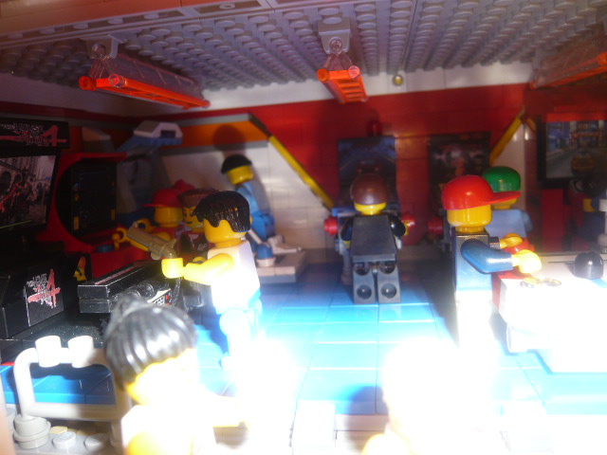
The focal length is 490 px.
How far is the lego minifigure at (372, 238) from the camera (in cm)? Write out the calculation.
Edges: (375, 173), (365, 303)
True size ≈ 4.5 cm
Size in pixels = sqrt((375 - 365)^2 + (303 - 173)^2) = 130 px
Depth = focal length * true size / size in pixels = 490 * 4.5 / 130 = 17.0 cm
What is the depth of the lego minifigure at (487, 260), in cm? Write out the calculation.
Edges: (462, 176), (482, 344)
True size ≈ 4.2 cm
Size in pixels = sqrt((482 - 462)^2 + (344 - 176)^2) = 169 px
Depth = focal length * true size / size in pixels = 490 * 4.2 / 169 = 12.2 cm
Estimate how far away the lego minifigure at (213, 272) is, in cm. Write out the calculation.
Edges: (210, 193), (231, 361)
True size ≈ 4.4 cm
Size in pixels = sqrt((231 - 210)^2 + (361 - 193)^2) = 169 px
Depth = focal length * true size / size in pixels = 490 * 4.4 / 169 = 12.8 cm
